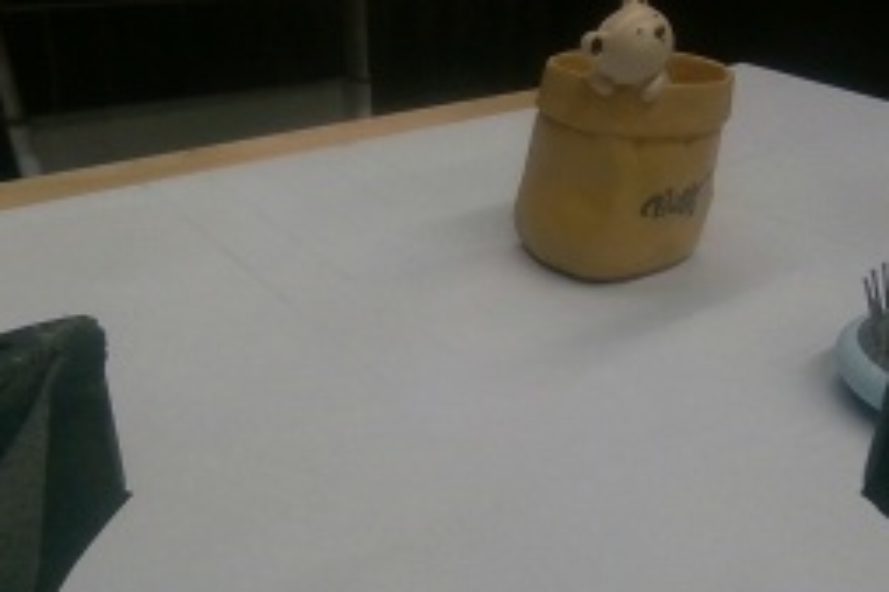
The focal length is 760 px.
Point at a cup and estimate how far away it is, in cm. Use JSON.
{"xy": [624, 166], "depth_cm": 38.9}
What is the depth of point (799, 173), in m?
0.58
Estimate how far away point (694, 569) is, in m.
0.26
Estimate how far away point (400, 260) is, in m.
0.44
